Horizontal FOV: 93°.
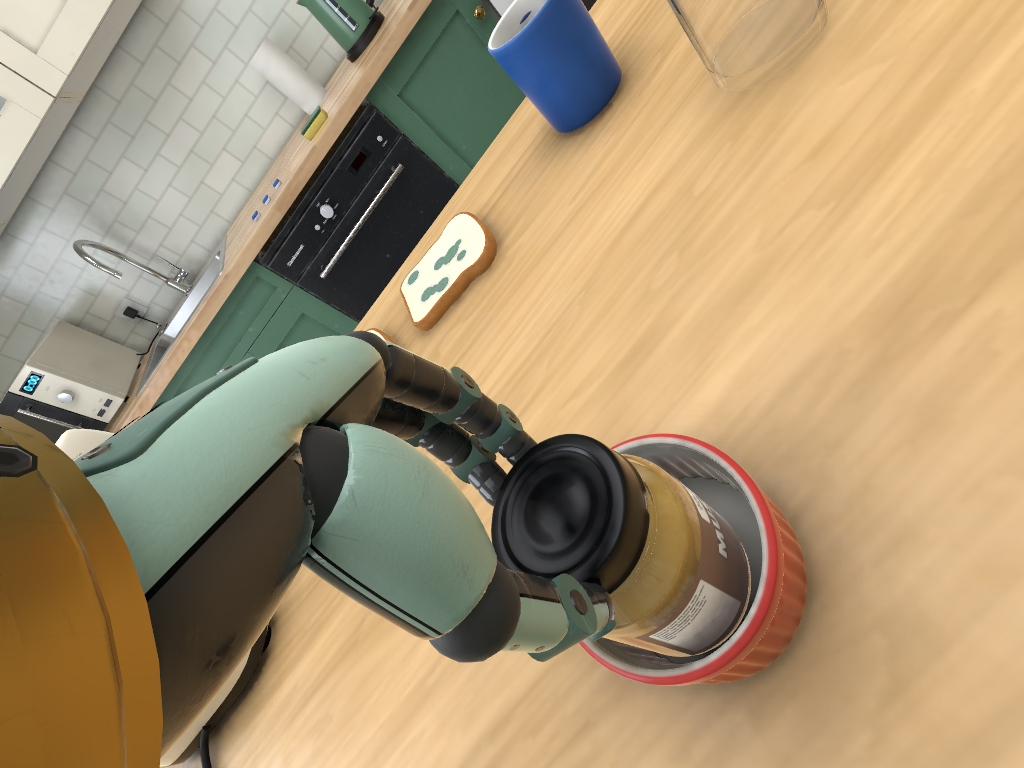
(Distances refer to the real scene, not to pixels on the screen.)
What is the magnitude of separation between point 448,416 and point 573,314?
0.676 ft

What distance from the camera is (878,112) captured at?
0.248 metres

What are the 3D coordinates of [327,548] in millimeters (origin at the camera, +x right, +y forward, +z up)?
(-28, 73, -25)

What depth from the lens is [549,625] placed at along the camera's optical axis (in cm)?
9.9

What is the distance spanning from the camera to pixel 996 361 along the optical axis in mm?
173

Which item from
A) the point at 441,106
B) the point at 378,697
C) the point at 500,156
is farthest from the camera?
the point at 441,106

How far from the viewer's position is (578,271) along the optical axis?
0.355m

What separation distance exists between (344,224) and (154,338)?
109.1 cm

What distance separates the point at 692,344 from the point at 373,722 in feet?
0.966

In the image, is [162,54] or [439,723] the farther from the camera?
[162,54]

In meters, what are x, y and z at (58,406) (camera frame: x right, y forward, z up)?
(-1.521, 1.628, -0.075)

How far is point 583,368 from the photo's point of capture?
30.9cm

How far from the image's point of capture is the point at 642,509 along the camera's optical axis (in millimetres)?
135

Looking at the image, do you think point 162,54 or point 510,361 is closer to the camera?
point 510,361

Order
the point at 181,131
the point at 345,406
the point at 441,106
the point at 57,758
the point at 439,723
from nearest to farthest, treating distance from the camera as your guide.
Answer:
the point at 57,758 → the point at 345,406 → the point at 439,723 → the point at 441,106 → the point at 181,131

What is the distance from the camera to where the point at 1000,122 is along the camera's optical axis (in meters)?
0.207

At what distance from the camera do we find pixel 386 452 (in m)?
0.078

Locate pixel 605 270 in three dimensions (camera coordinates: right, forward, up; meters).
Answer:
(0.065, 0.335, 0.078)

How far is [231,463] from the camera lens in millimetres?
62

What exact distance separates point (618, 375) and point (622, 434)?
1.52 inches

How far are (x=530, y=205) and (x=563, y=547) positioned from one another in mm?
371

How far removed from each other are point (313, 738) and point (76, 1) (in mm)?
1885

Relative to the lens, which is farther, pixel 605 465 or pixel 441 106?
pixel 441 106
